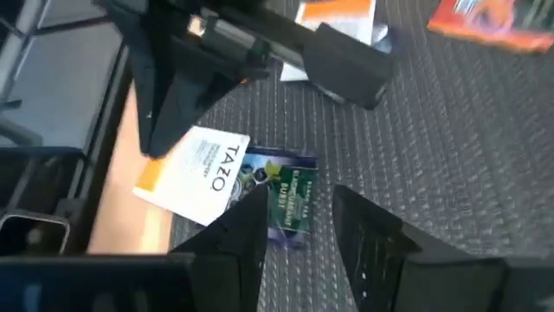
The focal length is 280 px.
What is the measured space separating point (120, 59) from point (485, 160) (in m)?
0.317

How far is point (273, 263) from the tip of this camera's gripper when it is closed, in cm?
8.1

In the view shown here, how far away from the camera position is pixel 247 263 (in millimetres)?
66

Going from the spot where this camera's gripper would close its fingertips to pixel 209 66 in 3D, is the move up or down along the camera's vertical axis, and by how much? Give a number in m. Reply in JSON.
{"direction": "up", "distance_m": 0.058}

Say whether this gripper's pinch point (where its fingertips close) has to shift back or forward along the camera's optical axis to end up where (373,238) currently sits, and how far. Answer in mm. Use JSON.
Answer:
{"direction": "back", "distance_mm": 32}

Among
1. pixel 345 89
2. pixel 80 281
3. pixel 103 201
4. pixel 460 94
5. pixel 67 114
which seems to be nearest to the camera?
pixel 80 281

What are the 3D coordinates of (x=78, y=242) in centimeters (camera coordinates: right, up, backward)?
(-14.5, -6.3, -20.4)

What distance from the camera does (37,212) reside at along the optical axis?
0.186 metres

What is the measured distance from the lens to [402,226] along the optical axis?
73 millimetres

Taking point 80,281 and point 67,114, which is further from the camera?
point 67,114

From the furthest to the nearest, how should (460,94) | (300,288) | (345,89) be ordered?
(460,94)
(300,288)
(345,89)

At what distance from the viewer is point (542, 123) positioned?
6.68 inches

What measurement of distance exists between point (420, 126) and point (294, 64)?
0.109m

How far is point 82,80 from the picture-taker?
28.3 cm

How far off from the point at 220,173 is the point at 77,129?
0.521 feet

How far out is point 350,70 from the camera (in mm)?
102

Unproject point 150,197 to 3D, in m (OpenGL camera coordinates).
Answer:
(-0.094, -0.031, -0.209)

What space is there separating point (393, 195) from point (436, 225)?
2.9cm

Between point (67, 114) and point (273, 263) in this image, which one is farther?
point (67, 114)

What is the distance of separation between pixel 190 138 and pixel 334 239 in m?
0.129

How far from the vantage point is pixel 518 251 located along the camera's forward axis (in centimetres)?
14.9

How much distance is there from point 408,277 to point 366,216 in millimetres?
22

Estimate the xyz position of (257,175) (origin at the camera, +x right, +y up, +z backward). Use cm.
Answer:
(-1.3, -1.3, -19.4)

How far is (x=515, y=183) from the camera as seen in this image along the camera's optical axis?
0.161m

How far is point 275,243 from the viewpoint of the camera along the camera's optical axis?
0.178m

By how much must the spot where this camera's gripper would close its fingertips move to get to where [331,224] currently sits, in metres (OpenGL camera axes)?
(0.024, -0.024, -0.066)

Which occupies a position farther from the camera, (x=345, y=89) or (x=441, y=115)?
(x=441, y=115)
